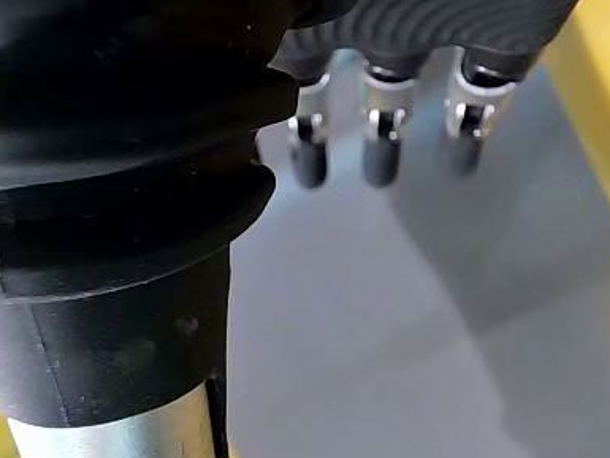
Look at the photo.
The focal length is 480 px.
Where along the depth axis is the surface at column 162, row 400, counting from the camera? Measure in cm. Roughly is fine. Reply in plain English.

The depth of the surface at column 162, row 400 is 8 centimeters.

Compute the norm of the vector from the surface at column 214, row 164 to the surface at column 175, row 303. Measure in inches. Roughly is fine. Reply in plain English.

From the surface at column 214, row 164 to the surface at column 175, row 303 it is 1 inch.

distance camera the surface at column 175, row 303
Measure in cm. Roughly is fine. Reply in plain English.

The surface at column 175, row 303 appears at a camera distance of 7 centimeters.

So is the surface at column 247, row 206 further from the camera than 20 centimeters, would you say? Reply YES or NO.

NO

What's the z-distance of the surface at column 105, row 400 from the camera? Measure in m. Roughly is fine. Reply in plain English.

The distance from the camera to the surface at column 105, row 400 is 0.08 meters.

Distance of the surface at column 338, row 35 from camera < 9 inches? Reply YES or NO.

YES

